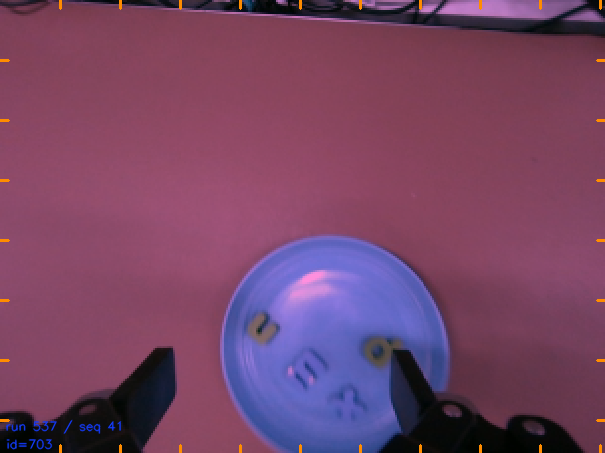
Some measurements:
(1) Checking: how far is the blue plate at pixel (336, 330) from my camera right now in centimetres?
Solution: approximately 33.6 centimetres
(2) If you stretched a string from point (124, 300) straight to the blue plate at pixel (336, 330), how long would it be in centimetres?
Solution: approximately 22.1 centimetres
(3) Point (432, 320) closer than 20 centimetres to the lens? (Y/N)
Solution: N
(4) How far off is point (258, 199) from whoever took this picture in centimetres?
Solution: approximately 36.4 centimetres
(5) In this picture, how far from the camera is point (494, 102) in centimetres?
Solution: approximately 33.4 centimetres
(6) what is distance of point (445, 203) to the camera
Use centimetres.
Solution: approximately 33.3 centimetres
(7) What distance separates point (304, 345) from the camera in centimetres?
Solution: approximately 33.9 centimetres
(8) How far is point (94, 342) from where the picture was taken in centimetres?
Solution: approximately 38.0 centimetres
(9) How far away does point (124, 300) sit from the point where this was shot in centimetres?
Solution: approximately 37.9 centimetres
